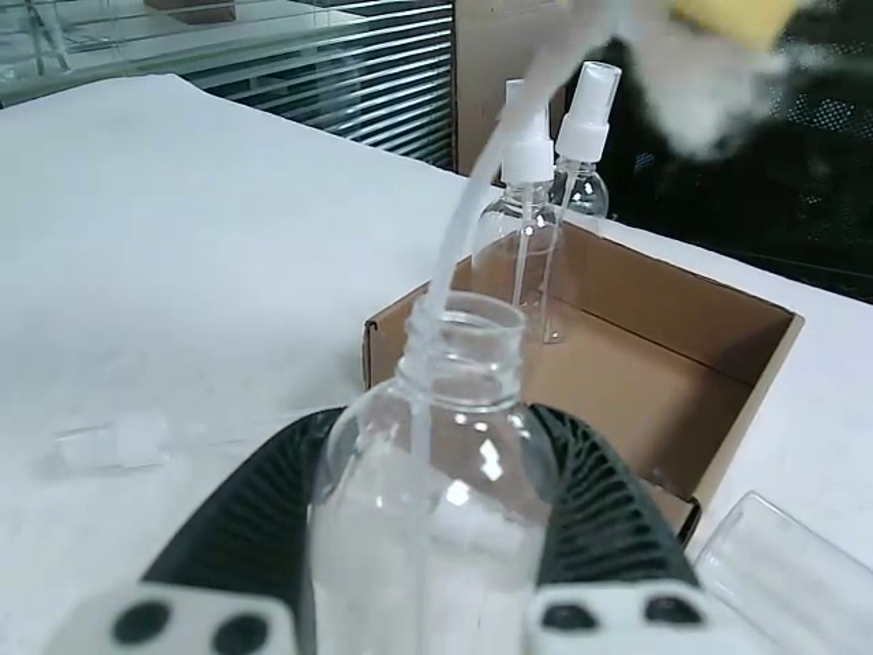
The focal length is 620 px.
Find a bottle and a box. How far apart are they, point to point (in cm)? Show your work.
Bottle: pixel (580, 191), depth ≈ 32.2 cm
Box: pixel (669, 360), depth ≈ 35.8 cm
Gap across the image ≈ 10.8 cm
Depth gap = 35.8 − 32.2 = 3.6 cm
Straight-line distance = √(gap across the image² + depth gap²) = √(10.8² + 3.6²) = 11.4 cm
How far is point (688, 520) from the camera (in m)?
0.22
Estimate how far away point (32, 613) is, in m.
0.22
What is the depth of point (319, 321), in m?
0.37
